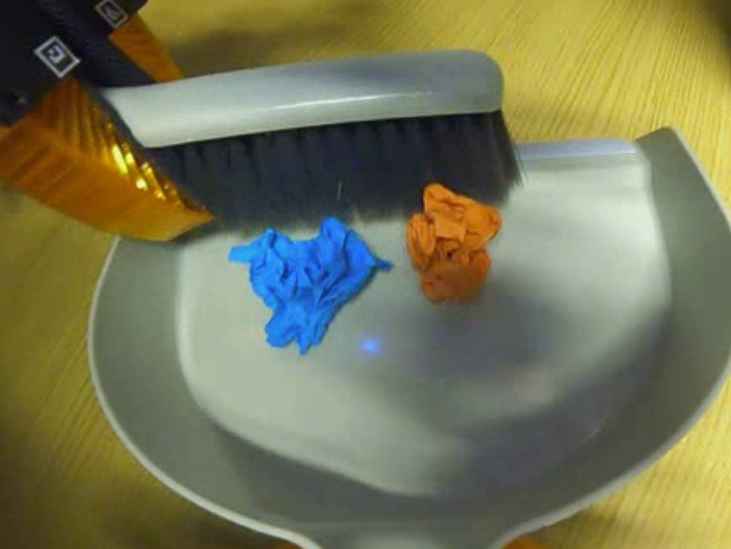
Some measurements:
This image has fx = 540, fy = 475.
[request] Does the crumpled orange scrap at (453, 238) have a width larger than 0.04 meters?
1) No 2) Yes
[reply] 1
[request] Along the viewing direction, how far away is the grey dustpan at (488, 384)?
1) 0.333 meters 2) 1.463 meters 3) 0.159 meters 4) 0.697 meters
[reply] 3
[request] Along the viewing direction, how far away is the crumpled blue scrap at (310, 279)?
1) 0.288 meters 2) 0.174 meters
[reply] 2
[request] What is the distance between the camera and the crumpled orange scrap at (453, 238)?
1) 0.167 meters 2) 0.694 meters 3) 0.341 meters
[reply] 1
